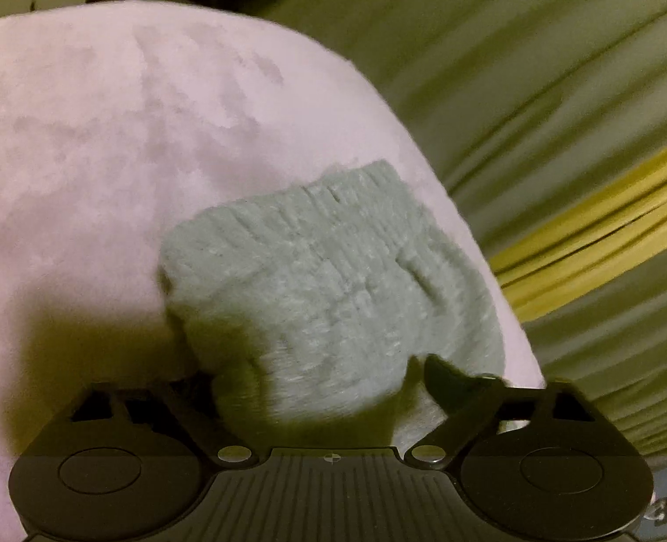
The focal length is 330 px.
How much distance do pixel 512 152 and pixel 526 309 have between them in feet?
1.875

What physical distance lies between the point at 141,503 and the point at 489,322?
0.194m

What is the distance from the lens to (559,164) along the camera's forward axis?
0.809m

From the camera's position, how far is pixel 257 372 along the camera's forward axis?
9.7 cm

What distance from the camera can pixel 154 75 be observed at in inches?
6.70

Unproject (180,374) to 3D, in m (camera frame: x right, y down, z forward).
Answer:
(-0.064, 0.043, 0.122)

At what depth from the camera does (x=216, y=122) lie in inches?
7.47

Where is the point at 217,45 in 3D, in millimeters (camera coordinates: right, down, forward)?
(-100, -198, 224)

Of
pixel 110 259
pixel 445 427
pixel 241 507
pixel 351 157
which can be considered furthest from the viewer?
pixel 351 157

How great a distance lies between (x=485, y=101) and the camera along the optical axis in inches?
33.14

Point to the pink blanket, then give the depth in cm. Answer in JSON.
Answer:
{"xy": [110, 141], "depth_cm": 13.5}

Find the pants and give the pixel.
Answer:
(330, 274)

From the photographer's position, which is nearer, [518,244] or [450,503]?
[450,503]

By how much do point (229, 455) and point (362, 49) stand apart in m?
1.197

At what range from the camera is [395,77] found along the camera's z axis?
940 millimetres

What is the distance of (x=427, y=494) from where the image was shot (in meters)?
0.048

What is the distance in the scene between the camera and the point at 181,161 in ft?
0.532

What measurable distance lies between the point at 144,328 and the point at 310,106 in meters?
0.241

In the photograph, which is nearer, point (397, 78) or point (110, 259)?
point (110, 259)
